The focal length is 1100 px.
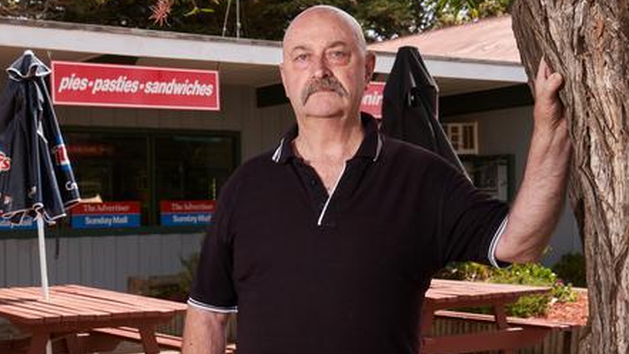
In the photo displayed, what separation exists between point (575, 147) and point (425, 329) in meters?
6.28

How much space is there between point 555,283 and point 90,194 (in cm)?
551

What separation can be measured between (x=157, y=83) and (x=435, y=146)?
3969 millimetres

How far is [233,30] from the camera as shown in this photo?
29047 mm

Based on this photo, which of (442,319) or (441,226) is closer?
(441,226)

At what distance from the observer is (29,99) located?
7.68m

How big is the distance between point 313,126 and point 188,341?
68cm

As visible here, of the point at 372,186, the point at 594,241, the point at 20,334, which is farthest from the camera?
the point at 20,334

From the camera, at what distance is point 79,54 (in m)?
11.5

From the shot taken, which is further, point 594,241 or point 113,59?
point 113,59

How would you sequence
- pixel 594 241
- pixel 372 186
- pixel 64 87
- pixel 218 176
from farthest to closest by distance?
pixel 218 176 > pixel 64 87 > pixel 372 186 > pixel 594 241

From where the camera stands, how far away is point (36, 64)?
771 centimetres

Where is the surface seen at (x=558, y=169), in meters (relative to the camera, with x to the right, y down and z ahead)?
(0.53, -0.02, 2.43)

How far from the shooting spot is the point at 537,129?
7.98 feet

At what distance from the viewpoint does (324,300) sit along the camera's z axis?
2.66 meters

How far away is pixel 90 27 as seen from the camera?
34.5 ft

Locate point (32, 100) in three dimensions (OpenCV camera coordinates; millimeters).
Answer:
(-1981, -536, 7689)

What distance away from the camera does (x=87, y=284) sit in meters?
13.1

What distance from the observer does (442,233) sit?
2.69 meters

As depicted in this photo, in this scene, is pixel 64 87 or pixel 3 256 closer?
pixel 64 87

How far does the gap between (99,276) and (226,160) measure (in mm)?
2389

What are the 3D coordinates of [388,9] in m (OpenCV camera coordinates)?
(2.05, -4.63, 30.77)

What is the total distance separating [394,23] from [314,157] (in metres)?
29.0
